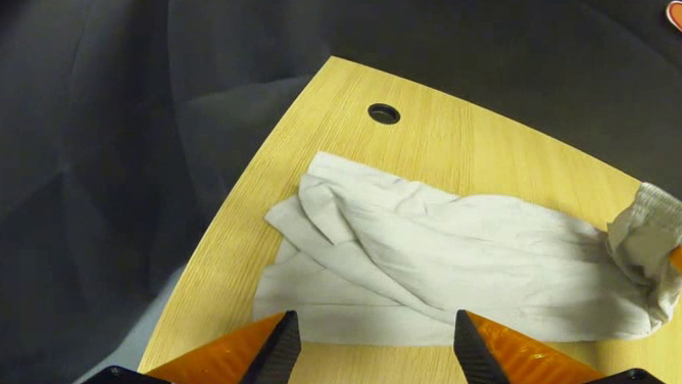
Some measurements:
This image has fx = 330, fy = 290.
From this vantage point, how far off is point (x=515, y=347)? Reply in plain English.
I'd estimate 4.1 inches.
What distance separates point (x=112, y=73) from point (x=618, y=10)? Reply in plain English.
Roughly 32.6 inches.
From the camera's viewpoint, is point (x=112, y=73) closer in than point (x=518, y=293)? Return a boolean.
False
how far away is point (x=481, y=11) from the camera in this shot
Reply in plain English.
About 15.5 inches from the camera.
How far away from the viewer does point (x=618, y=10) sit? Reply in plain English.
I'd estimate 10.9 inches.
